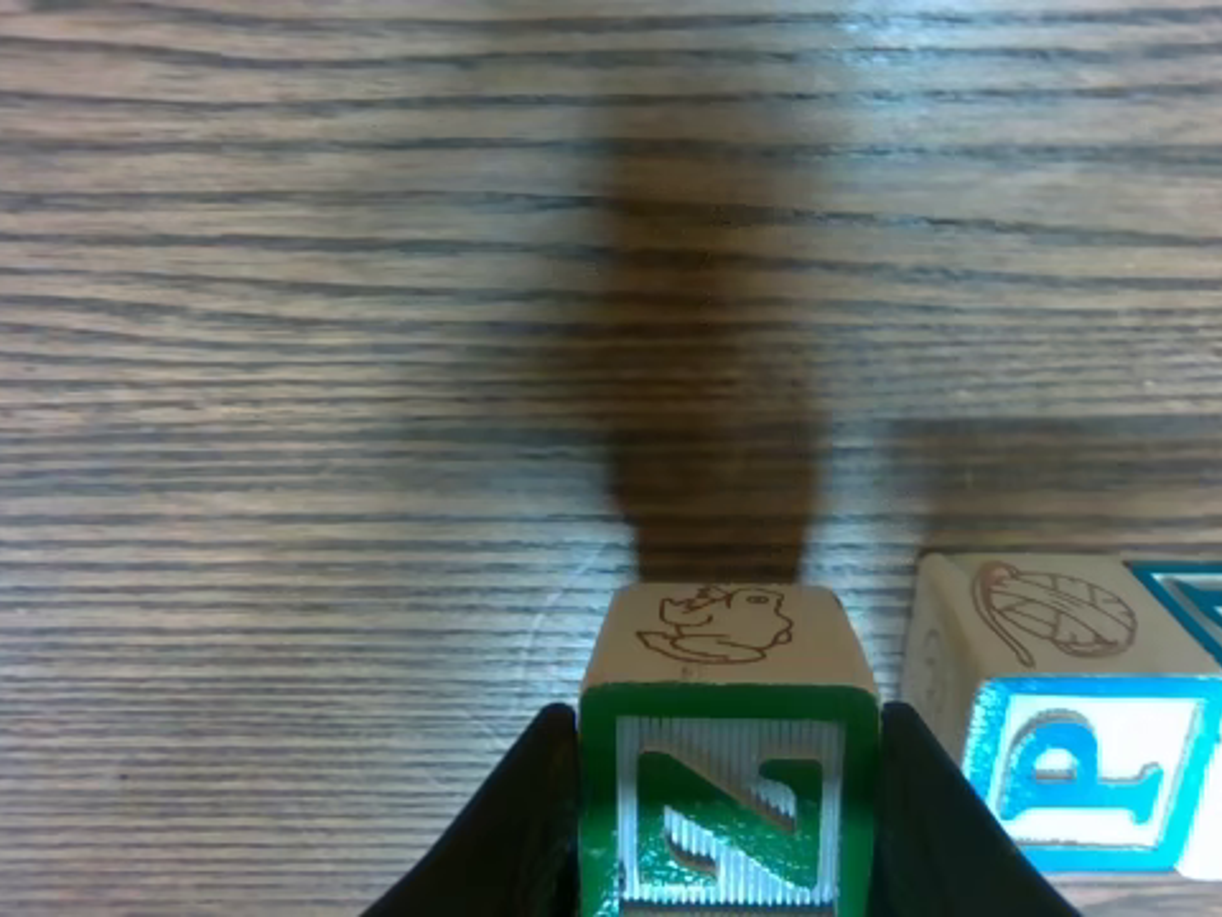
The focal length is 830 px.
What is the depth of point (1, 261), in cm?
10.5
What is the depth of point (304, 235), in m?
0.104
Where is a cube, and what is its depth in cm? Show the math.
Pixel: (729, 704)
Edges: (581, 750), (877, 750)
Size in pixels = 877 − 581 = 296 px
Actual size ≈ 3.0 cm
Distance = focal length × actual size / size in pixels = 830 × 3.0 / 296 = 8.4 cm
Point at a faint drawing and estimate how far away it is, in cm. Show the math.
Pixel: (729, 625)
Edges: (668, 625), (790, 625)
Size in pixels = 790 − 668 = 122 px
Actual size ≈ 1.4 cm
Distance = focal length × actual size / size in pixels = 830 × 1.4 / 122 = 9.5 cm
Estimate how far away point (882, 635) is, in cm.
12.6
